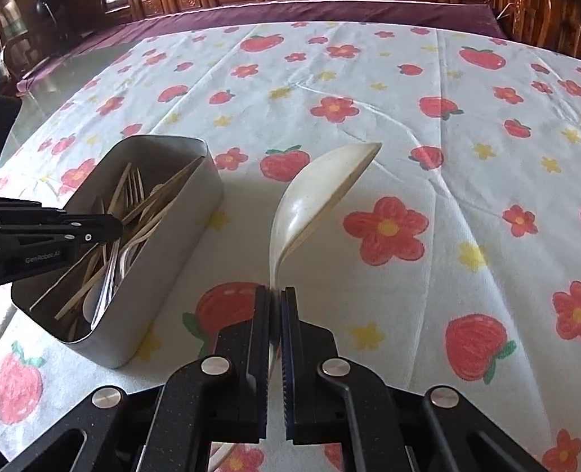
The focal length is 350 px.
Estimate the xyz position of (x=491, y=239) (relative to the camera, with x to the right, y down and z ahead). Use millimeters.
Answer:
(165, 6, 251)

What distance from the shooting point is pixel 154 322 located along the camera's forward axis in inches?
9.94

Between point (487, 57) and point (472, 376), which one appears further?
point (487, 57)

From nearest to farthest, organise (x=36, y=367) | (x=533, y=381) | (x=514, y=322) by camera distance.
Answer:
(x=533, y=381) < (x=514, y=322) < (x=36, y=367)

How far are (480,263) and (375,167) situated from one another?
0.440 ft

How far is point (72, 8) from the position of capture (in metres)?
1.351

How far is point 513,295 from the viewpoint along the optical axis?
0.220 m

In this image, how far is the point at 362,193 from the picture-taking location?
0.301m

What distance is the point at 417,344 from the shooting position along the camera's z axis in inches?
8.45

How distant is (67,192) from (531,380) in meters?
0.513

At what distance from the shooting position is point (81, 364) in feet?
0.768

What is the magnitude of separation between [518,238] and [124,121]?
519 millimetres

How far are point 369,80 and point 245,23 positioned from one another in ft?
2.510

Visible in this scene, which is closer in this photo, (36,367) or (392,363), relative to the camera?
(392,363)

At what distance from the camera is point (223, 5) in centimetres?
120.0

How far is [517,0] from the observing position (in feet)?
2.084

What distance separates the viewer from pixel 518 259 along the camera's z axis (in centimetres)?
23.6

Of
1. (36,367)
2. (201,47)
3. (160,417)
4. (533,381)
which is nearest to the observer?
(160,417)

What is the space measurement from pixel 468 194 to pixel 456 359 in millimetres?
150

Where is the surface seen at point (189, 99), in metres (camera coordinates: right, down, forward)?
(-0.145, -0.196, 0.457)

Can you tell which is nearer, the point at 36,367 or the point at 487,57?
the point at 36,367

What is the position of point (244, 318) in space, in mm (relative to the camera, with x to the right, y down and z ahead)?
(-33, 61, 247)

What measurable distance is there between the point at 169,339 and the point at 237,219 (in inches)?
4.76
